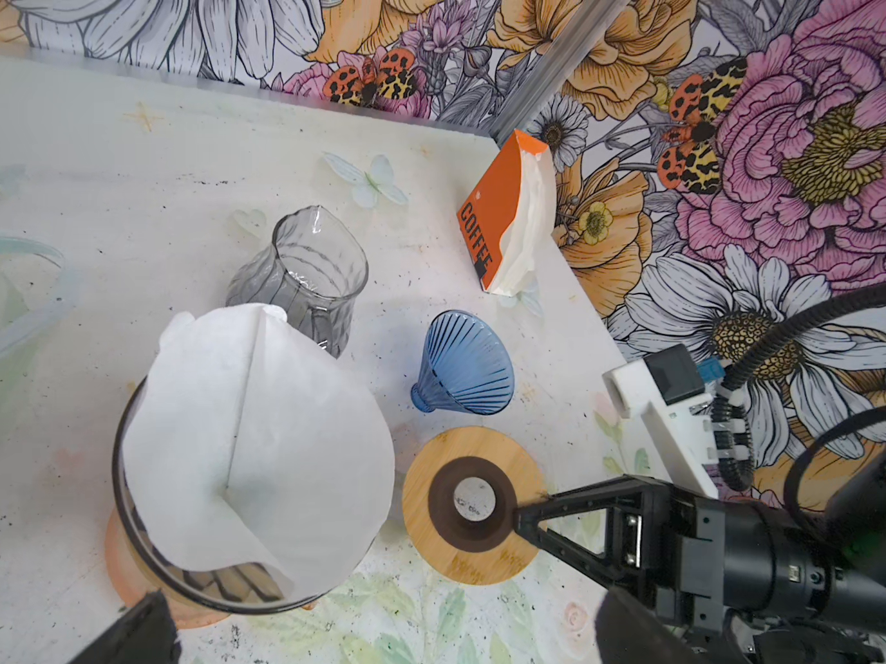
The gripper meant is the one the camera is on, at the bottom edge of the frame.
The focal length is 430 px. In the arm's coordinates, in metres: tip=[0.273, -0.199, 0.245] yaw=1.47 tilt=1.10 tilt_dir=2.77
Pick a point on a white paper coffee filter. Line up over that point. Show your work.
White paper coffee filter: pixel (259, 451)
Spot straight below the gripper: (208, 652)
Offset right in the picture ~ -0.010 m, ignoring height (the point only appears right of the landing spot because of the viewpoint)
Offset up in the picture ~ 0.078 m
Picture right, in the arm's axes = (cos(yaw), sin(yaw)) = (cos(1.47), sin(1.47)) = (0.101, 0.995)
Picture up, in the arm's axes = (-sin(yaw), cos(yaw)) = (-0.995, 0.101)
Move = offset right * picture right + offset up * picture up = -0.010 * (0.101, 0.995) + 0.078 * (-0.995, 0.101) = (-0.079, -0.002) m
New position = tip + move = (0.273, -0.199) + (-0.079, -0.002) = (0.194, -0.201) m
Distance to move = sqrt((-0.079)**2 + (-0.002)**2) = 0.079 m
Already lined up (within 0.02 m)? 0.079 >= 0.02, so no
